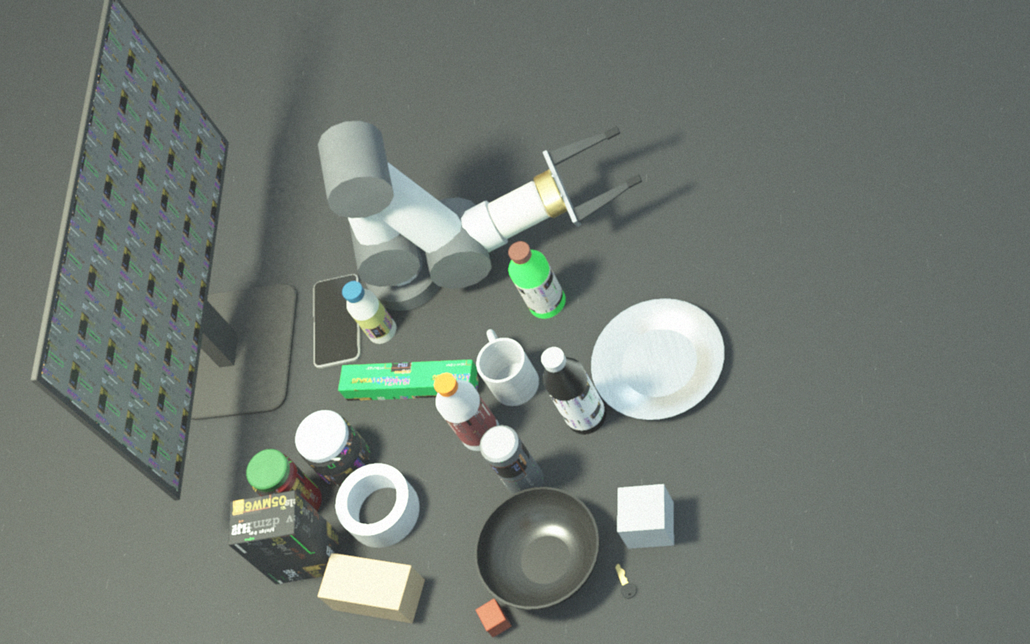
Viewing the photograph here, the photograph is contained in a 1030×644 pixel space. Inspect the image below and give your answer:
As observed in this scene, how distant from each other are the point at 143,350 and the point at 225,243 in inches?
18.04

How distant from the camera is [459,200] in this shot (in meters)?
2.38

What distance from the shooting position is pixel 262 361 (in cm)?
247.0

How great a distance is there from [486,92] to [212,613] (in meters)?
0.93

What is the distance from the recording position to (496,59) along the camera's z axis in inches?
103.89

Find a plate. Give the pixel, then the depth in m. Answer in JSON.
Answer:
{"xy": [657, 359], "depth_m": 2.280}

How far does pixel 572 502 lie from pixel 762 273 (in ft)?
1.43

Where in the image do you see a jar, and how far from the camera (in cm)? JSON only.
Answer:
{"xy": [281, 476], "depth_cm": 222.1}

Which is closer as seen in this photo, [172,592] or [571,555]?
[571,555]

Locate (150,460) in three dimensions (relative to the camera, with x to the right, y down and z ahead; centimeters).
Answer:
(-48.9, 18.6, 217.2)

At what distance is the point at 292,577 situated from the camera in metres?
2.27

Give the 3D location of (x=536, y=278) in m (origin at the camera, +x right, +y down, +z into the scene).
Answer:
(0.030, -0.061, 2.283)

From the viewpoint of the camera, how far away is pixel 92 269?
2.09 metres

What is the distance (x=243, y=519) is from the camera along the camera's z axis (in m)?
2.17

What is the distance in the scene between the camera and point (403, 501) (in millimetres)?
2237

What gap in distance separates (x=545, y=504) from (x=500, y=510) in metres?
0.06

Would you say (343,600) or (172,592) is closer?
(343,600)

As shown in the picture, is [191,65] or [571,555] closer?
[571,555]

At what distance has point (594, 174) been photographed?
97.28 inches
